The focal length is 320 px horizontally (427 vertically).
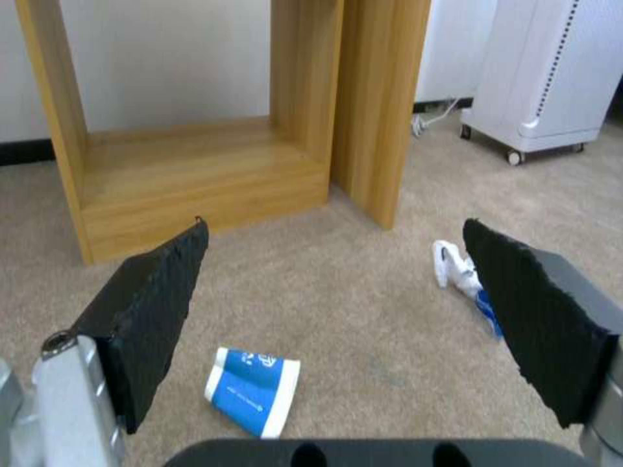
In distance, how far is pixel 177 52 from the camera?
3.357 feet

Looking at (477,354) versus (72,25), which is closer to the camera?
(477,354)

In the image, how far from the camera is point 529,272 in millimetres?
89

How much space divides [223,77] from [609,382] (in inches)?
47.63

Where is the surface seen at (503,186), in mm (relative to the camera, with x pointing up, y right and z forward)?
(120, 666, 1095)

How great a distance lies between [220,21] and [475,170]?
1.000 metres

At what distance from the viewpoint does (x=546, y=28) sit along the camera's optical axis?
42.57 inches

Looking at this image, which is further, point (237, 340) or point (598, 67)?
point (598, 67)

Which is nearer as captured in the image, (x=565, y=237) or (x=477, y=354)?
(x=477, y=354)

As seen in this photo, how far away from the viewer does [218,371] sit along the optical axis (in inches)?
17.36

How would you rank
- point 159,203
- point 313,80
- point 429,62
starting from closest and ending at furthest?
1. point 159,203
2. point 313,80
3. point 429,62

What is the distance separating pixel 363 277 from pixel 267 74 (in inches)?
31.26

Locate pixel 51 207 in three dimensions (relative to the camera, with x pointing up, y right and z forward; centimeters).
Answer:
(4.6, -65.0, 77.1)

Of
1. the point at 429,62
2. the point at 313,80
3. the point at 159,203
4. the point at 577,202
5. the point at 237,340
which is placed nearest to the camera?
the point at 237,340

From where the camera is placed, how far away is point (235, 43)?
3.623 feet

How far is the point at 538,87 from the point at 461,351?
968mm

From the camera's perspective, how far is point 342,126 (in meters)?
0.914

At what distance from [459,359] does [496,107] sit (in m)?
1.041

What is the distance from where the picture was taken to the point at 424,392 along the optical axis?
497 mm

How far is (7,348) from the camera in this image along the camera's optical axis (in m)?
0.491

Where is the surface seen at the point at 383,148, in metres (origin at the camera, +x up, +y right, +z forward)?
(0.156, 0.176, 0.782)

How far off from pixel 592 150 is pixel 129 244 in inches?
76.74

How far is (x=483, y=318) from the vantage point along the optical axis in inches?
24.54
